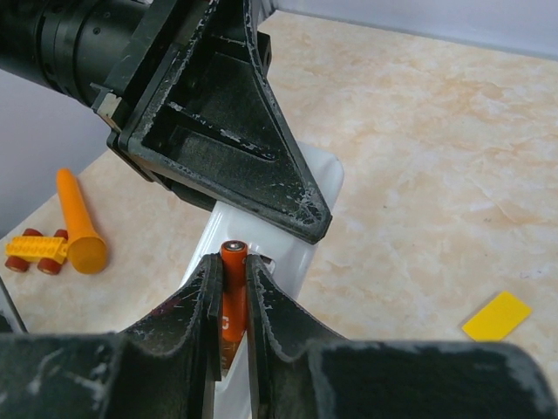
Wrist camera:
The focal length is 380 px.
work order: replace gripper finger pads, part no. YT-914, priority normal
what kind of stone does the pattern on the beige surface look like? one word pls marble
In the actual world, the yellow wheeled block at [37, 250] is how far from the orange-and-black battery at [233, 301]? 0.473 meters
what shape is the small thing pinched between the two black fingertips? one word cylinder
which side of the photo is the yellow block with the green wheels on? it's on the left, but its wheels are red, not green.
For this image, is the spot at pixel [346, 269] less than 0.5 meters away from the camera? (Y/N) Y
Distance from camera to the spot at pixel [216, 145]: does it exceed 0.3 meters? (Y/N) N
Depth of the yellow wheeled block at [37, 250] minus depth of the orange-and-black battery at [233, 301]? 0.351 meters
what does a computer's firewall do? filters network traffic
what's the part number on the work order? the part number is YT-914.
